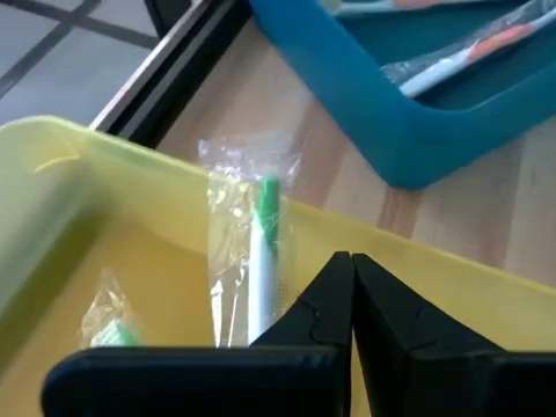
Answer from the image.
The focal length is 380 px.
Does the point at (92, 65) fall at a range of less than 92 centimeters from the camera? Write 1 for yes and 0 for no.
0
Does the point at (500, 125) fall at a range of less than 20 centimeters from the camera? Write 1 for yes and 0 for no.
1
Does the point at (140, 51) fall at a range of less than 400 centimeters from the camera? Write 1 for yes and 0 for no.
1
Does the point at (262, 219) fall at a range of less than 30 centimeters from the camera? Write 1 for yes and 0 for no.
1
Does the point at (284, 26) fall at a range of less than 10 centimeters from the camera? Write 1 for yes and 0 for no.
0
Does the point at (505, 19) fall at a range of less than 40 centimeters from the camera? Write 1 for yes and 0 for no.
1
